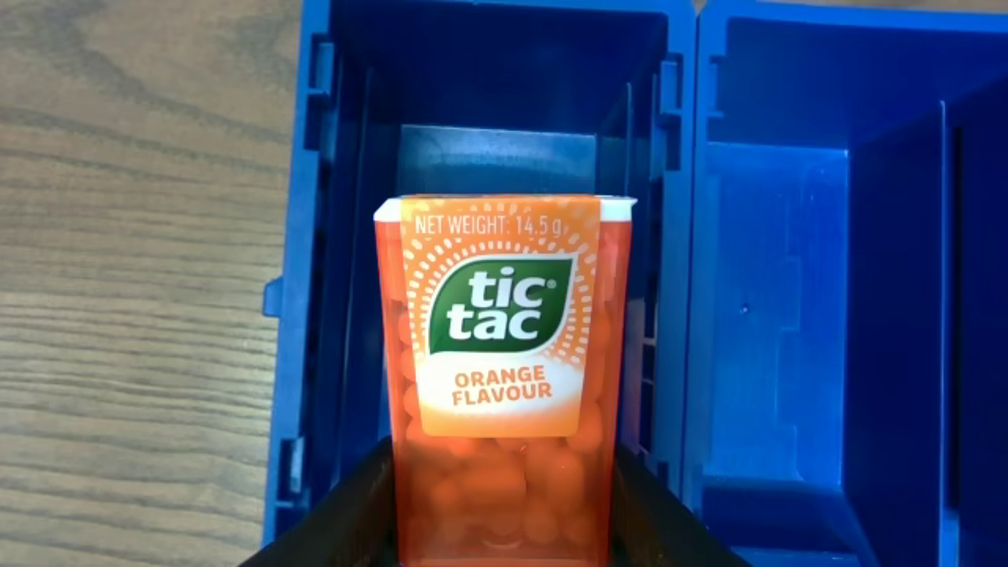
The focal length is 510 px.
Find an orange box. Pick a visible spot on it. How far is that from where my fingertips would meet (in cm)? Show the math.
Where the fingertips would meet: at (494, 474), depth ~ 9.6 cm
Orange box: at (501, 265), depth ~ 7.6 cm
Forward = object depth - fingertip depth = 7.6 - 9.6 = -2.0 cm
Right of the fingertips ~ 0.1 cm
Down from the fingertips ~ -3.9 cm
Distance = sqrt(forward**2 + right**2 + down**2) = sqrt((-2.0)**2 + 0.1**2 + (-3.9)**2) = 4.4 cm
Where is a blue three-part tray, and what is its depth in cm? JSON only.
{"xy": [796, 125], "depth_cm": 18.7}
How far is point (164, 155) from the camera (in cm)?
20.9
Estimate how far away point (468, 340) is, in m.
0.077
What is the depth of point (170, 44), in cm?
21.2
